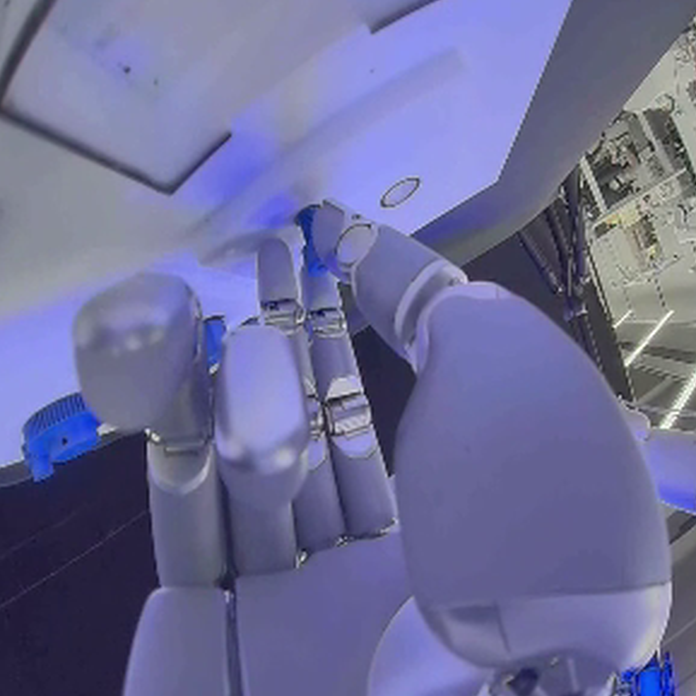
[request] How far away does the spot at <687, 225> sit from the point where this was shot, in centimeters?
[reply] It's about 190.1 cm away.
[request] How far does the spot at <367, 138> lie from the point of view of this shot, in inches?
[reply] The camera is 4.1 in from the spot at <367, 138>.
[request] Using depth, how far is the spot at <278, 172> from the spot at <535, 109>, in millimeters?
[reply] Looks like 147 mm.
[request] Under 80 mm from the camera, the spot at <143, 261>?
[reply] nope
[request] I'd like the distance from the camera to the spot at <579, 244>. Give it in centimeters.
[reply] 53.4 cm from the camera.
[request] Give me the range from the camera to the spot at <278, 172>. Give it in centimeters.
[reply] Depth: 9.7 cm.
